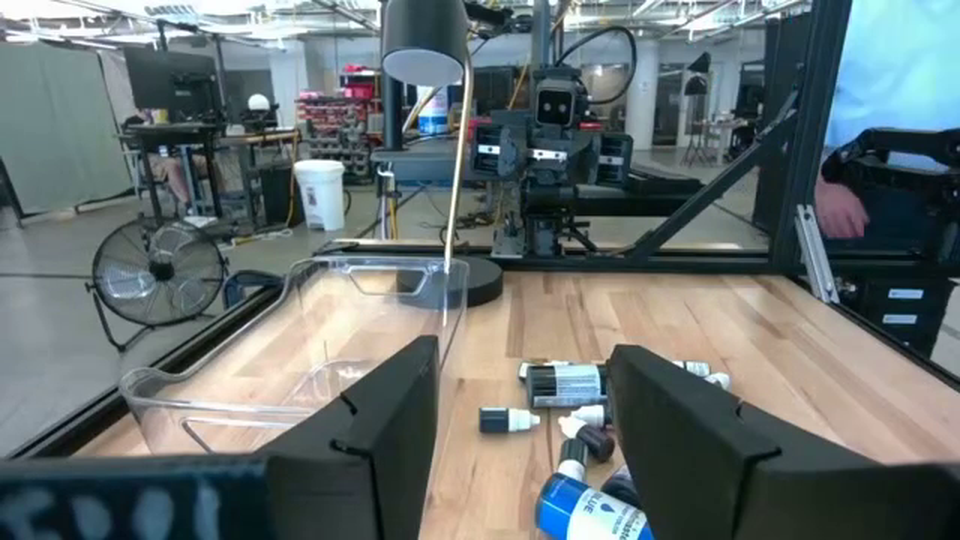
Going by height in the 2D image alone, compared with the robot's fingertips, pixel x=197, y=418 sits lower.
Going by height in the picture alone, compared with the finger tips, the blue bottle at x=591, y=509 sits lower.
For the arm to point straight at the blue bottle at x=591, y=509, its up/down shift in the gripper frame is 0.154 m down.
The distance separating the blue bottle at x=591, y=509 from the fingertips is 0.194 m.
